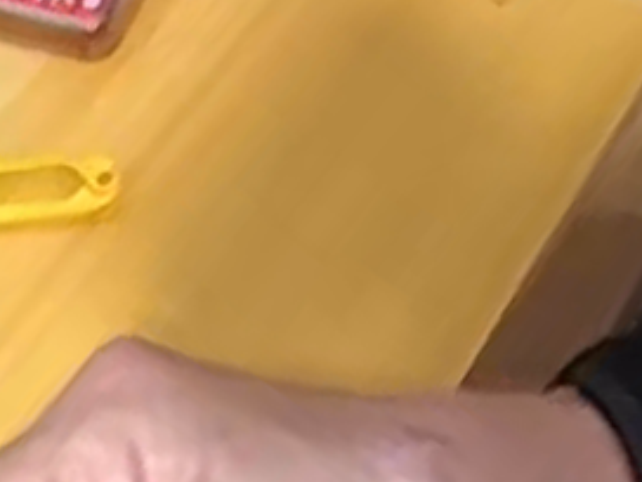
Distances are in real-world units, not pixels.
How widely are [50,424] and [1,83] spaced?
0.743ft

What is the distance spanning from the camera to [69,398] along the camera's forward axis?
312mm

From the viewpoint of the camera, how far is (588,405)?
13.24 inches

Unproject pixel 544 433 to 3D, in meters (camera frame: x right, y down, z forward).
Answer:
(0.042, 0.036, 0.333)

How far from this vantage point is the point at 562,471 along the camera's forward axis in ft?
1.072

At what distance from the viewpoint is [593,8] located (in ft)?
1.746

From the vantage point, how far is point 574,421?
33.5 cm

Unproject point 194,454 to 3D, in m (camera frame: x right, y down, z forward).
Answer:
(-0.022, 0.037, 0.307)

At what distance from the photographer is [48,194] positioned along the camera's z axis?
0.482 meters

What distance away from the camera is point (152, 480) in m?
0.306

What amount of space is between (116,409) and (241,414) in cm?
2.2

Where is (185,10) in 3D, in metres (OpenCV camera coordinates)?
(-0.040, -0.068, 0.525)

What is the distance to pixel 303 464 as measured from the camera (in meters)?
0.310

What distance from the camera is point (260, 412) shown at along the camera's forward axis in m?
0.315
